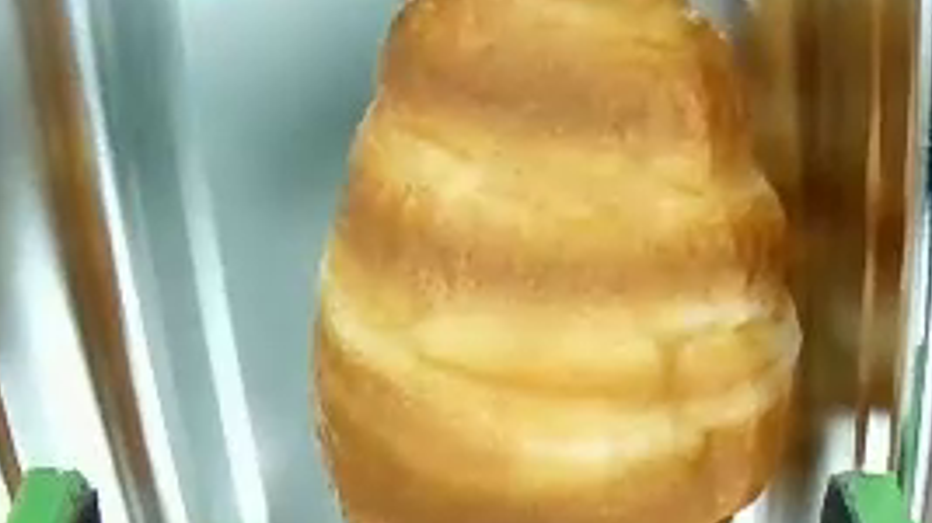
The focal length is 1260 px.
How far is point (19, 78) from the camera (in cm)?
17.1
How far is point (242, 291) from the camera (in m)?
0.201
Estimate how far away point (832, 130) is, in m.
0.168
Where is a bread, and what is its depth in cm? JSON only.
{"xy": [556, 298], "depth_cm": 15.1}
